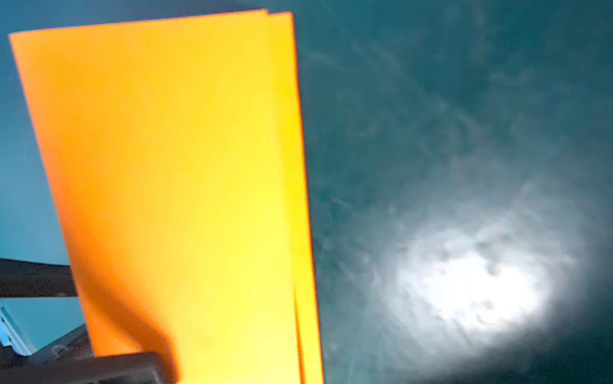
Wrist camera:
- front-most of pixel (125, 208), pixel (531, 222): Pixel (531, 222).
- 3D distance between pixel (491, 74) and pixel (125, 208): 0.097m.
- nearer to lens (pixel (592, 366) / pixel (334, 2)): Pixel (592, 366).
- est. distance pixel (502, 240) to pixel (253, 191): 0.058m.
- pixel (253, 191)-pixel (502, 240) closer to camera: Pixel (502, 240).
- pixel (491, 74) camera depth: 0.064m.
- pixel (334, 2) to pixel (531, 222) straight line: 0.049m.
